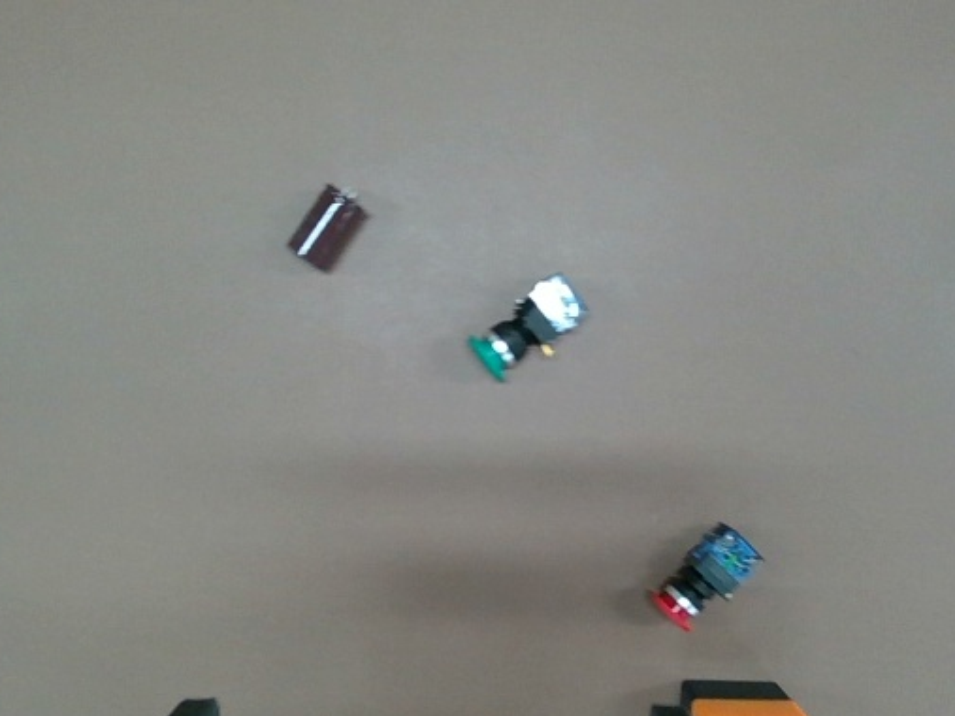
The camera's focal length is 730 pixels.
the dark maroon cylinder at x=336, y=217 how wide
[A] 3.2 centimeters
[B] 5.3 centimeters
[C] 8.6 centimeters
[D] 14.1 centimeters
A
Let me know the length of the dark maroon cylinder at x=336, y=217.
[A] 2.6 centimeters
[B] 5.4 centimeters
B
